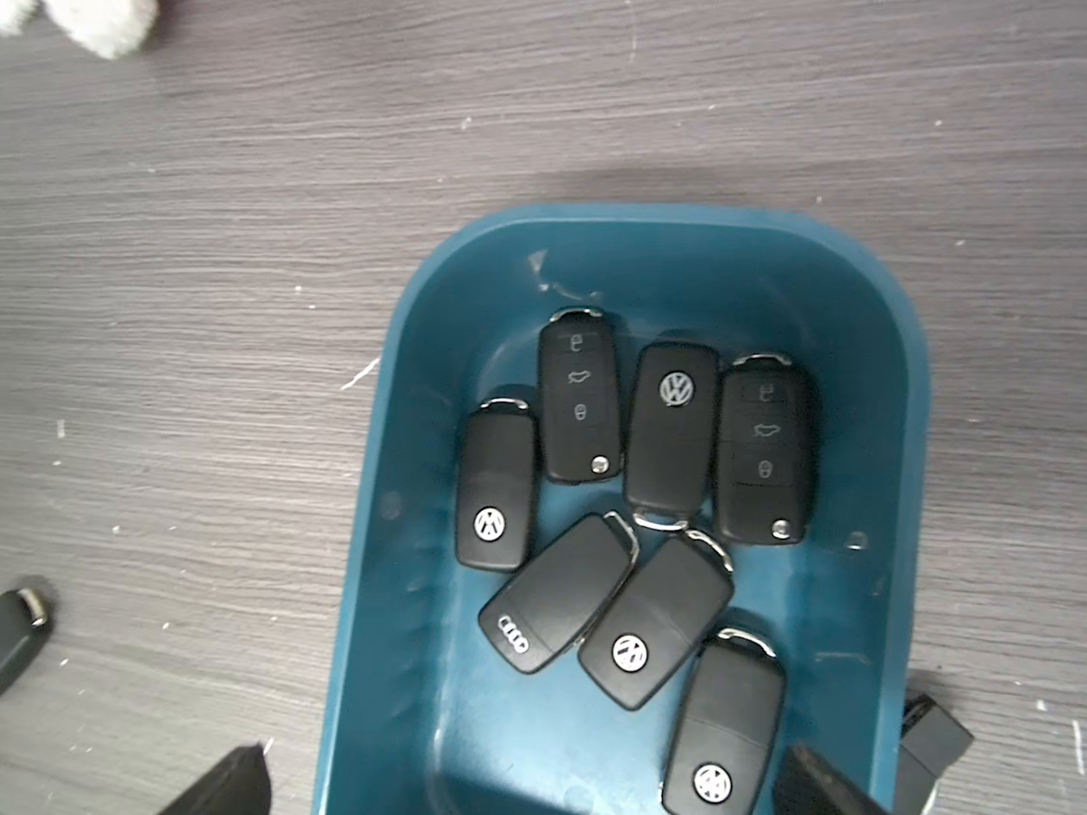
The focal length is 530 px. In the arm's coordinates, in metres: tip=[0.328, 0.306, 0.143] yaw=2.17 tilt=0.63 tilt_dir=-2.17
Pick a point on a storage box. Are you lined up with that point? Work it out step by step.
Storage box: at (889, 341)
Spot straight below the gripper: (617, 647)
Gap right in the picture ≈ 0.083 m
Gap up in the picture ≈ 0.091 m
Picture right, in the arm's axes = (cos(yaw), sin(yaw)) = (cos(2.17), sin(2.17)) = (-0.564, 0.826)
Picture up, in the arm's axes = (-sin(yaw), cos(yaw)) = (-0.826, -0.564)
Move = gap right × picture right + gap up × picture up = 0.083 × (-0.564, 0.826) + 0.091 × (-0.826, -0.564) = (-0.122, 0.017) m
New position = tip + move = (0.328, 0.306) + (-0.122, 0.017) = (0.206, 0.323) m
Length of the move = √((-0.122)² + 0.017²) = 0.123 m
Lined up (within 0.02 m)? 0.123 ≥ 0.02, so no
